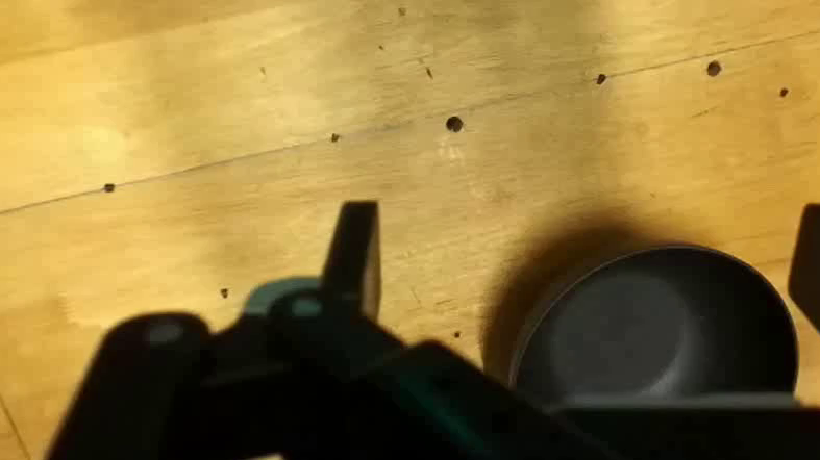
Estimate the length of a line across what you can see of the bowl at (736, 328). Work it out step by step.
Actual span ≈ 16.4 cm
Opposite edges: (528, 329), (791, 320)
Span in pixels = √((791 − 528)² + (329 − 320)²) = 263 px
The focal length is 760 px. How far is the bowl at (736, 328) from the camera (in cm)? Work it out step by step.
Depth = focal length × actual span ÷ span in pixels = 760 × 16.4 ÷ 263 = 47.4 cm
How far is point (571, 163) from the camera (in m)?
0.493
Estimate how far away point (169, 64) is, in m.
0.451
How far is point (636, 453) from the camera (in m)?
0.087
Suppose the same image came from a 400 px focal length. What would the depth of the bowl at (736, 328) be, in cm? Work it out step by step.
Depth = focal length × actual span ÷ span in pixels = 400 × 16.4 ÷ 263 = 24.9 cm
